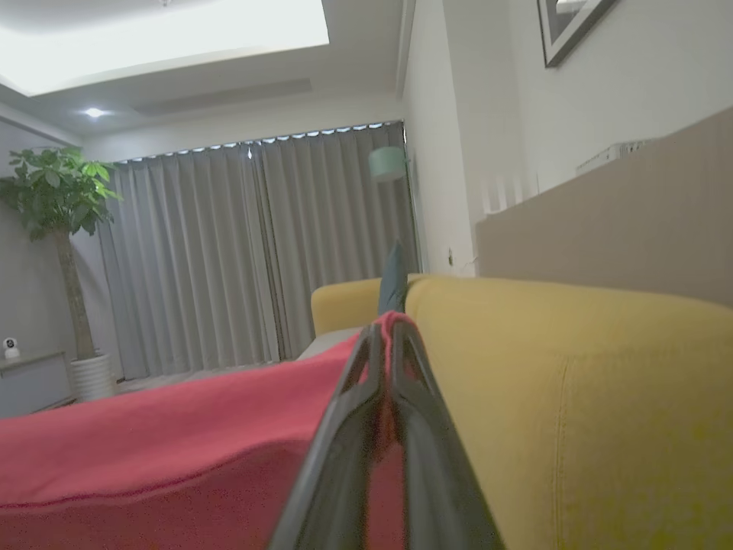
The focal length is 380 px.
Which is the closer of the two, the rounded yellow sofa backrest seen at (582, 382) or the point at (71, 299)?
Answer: The rounded yellow sofa backrest seen at (582, 382)
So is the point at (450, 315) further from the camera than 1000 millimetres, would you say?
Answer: No
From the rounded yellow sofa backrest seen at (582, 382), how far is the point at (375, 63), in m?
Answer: 3.299 metres
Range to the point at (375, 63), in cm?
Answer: 311.3 centimetres
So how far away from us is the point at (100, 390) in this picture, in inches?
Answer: 113.2 inches
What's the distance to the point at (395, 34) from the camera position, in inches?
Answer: 108.8 inches
